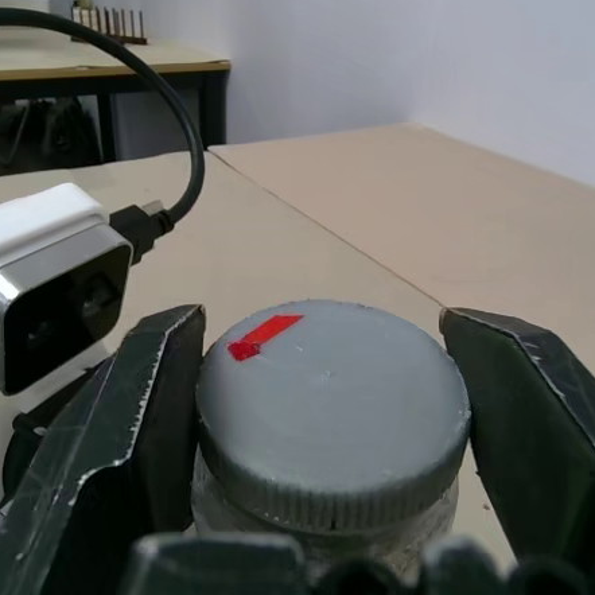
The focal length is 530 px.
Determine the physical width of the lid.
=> 1.6 inches
